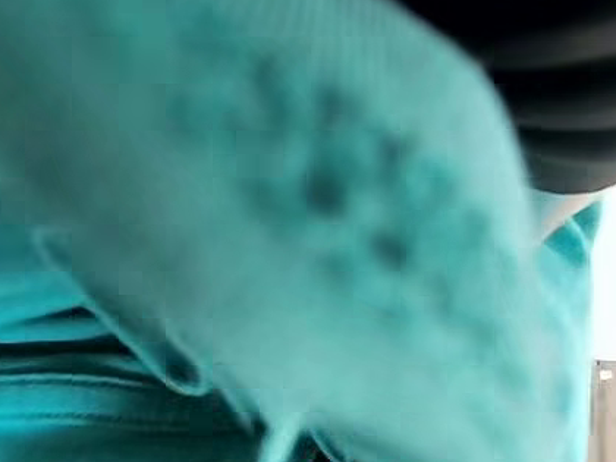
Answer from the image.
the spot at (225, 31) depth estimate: 63 mm
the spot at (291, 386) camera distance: 77 mm
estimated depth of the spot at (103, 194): 63 mm
